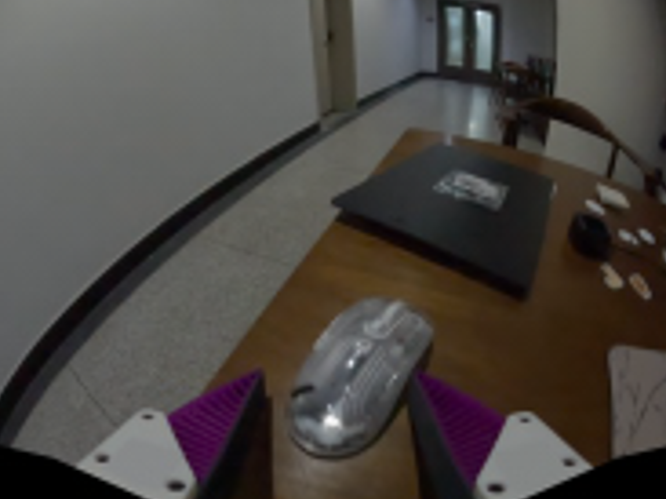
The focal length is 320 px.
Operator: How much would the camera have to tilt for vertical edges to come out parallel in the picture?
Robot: ~37 degrees
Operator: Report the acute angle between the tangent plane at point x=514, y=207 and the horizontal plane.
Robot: ~2 degrees
